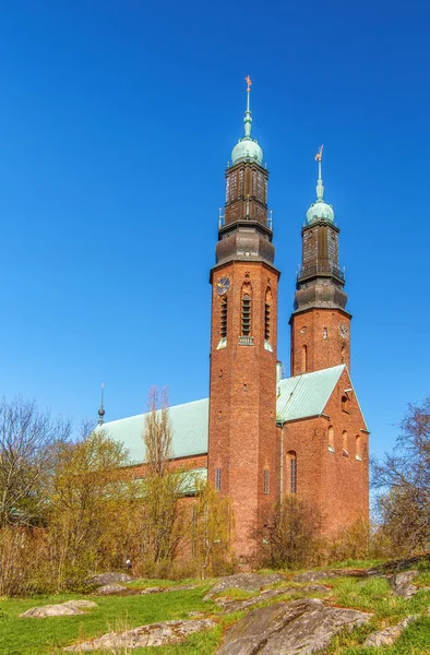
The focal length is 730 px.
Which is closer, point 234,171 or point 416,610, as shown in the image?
point 416,610

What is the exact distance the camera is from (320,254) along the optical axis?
186 ft

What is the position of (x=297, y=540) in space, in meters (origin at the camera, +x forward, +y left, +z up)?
(34.47, -3.87, -10.02)

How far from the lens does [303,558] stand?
3391cm

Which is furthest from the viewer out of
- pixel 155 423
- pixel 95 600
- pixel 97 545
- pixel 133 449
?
pixel 133 449

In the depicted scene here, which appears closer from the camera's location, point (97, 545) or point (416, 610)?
point (416, 610)

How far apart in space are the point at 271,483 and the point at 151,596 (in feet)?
65.9

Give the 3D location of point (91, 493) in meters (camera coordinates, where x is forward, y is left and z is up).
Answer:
(34.22, 5.77, -7.76)

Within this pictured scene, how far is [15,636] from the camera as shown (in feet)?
49.0

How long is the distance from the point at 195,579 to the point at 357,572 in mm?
7747

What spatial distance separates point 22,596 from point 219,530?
14980mm

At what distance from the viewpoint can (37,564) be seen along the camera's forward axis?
1075 inches

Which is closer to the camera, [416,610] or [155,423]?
[416,610]

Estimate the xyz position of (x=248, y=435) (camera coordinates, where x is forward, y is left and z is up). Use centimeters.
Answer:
(4141, -188, -606)

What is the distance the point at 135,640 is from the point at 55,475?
2286cm

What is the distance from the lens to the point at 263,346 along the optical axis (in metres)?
43.8

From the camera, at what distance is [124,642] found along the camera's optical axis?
12.2m

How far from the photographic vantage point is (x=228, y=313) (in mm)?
44781

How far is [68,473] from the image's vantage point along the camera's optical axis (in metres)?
34.4

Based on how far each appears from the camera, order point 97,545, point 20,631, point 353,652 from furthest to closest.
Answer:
point 97,545 → point 20,631 → point 353,652

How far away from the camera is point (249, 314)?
44.5 metres

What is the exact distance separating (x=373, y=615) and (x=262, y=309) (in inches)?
1305

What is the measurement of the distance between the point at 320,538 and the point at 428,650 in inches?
1166
